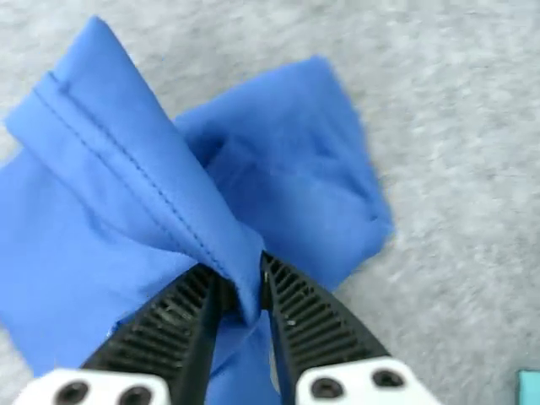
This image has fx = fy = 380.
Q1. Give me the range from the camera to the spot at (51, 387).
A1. 70 millimeters

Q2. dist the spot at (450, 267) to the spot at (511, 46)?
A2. 139 millimeters

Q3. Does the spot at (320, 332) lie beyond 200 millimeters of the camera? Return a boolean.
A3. false

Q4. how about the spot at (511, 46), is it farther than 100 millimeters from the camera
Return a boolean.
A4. true

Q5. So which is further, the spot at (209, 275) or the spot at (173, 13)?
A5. the spot at (173, 13)

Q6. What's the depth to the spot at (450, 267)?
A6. 218 millimeters

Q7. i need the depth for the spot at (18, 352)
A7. 185 millimeters

